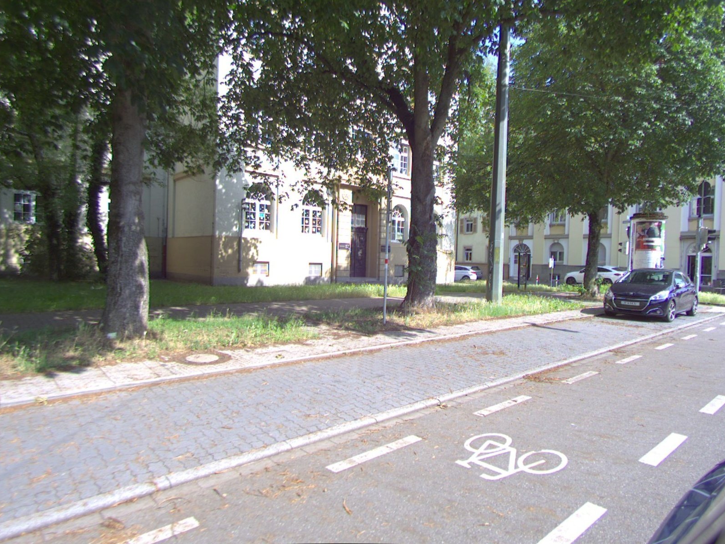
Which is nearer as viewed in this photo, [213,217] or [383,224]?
[213,217]

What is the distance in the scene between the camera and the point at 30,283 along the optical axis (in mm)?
17450

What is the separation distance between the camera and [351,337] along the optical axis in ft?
26.8

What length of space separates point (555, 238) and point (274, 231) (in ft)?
97.8

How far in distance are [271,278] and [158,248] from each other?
742 cm

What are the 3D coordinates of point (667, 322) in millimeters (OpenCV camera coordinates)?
(8278, 1314, 12622)

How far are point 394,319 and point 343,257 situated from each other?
49.0 ft

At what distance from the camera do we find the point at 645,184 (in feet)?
68.7

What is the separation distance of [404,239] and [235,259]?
38.7 ft

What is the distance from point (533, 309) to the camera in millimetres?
13422

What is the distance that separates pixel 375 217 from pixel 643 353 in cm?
1965

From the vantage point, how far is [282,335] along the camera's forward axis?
771cm

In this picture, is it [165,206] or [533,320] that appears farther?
[165,206]

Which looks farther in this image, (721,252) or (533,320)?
(721,252)

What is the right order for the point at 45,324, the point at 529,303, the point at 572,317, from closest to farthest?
the point at 45,324, the point at 572,317, the point at 529,303

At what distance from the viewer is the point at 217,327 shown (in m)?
8.07

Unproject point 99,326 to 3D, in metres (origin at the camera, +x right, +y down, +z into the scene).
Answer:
(-3.83, 0.76, 6.40)

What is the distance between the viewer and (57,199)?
14.9 m

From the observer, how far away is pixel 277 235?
22368 mm

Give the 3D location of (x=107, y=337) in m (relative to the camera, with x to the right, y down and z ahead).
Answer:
(-3.72, 0.91, 6.40)

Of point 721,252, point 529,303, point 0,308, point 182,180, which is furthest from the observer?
point 721,252

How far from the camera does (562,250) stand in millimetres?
42243

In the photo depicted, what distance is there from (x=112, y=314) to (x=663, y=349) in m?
9.63
